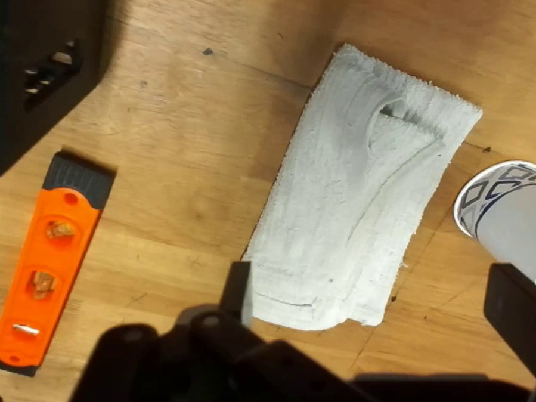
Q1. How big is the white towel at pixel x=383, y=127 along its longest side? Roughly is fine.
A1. ~22 cm.

